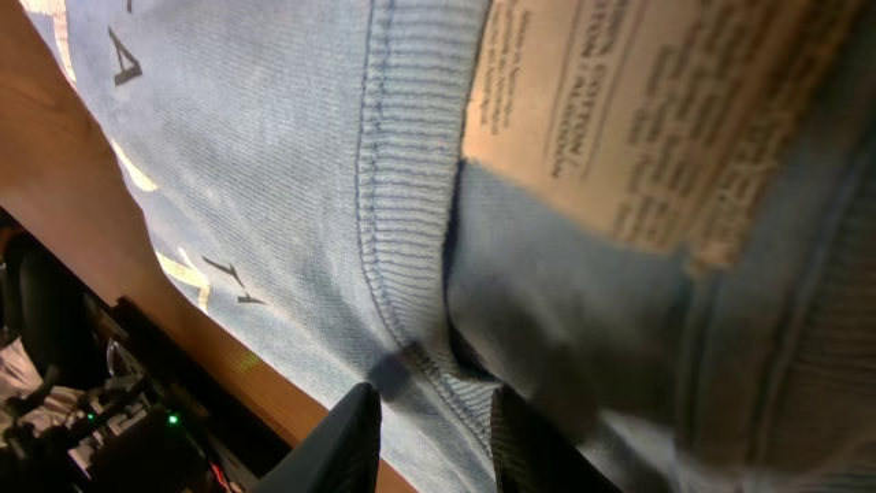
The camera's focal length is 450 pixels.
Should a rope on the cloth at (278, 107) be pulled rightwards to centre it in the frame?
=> Yes.
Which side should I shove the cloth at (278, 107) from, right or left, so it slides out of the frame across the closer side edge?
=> Right.
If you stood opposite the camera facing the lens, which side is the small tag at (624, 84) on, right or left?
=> Left.
